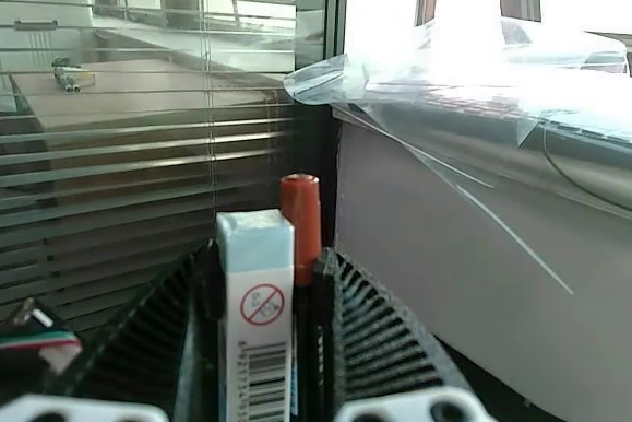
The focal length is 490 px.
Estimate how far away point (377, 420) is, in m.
0.077
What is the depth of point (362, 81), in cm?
51.6
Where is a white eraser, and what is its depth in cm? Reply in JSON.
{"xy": [254, 241], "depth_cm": 11.4}
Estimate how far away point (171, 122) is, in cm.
57.3
